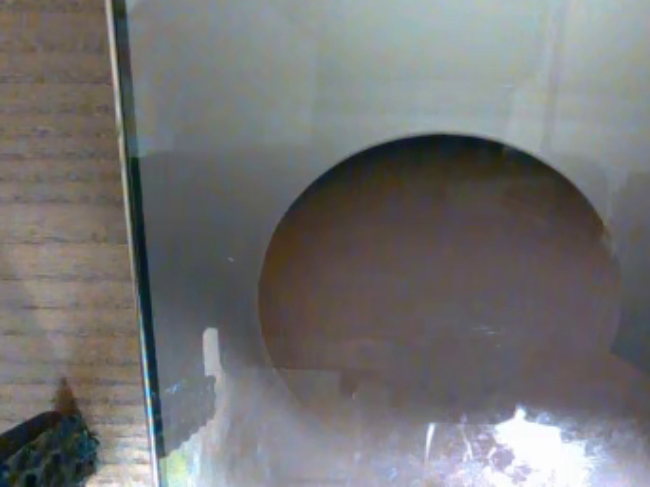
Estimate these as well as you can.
1. How far back from the lens is the spot at (486, 470)? Answer in a sentence.
It's 9.7 centimeters away.
2. What's the camera depth reading for the spot at (378, 218)? Tell me briefly.
Approximately 8.3 centimeters.
3. Looking at this photo, what's the depth of the spot at (326, 326)? Tell me briefly.
Depth: 9.0 centimeters.
4. what depth is the spot at (539, 256) at
Tell me briefly.
Approximately 8.3 centimeters.
5. how far the spot at (537, 287) from the spot at (539, 256)
Answer in a sentence.
They're about 0.5 centimeters apart.
6. Depth reading at the spot at (527, 275)? Answer in a sentence.
It's about 8.4 centimeters away.
7. Along the viewing direction, how far away is the spot at (188, 84)? Answer in a sentence.
It's about 7.8 centimeters away.
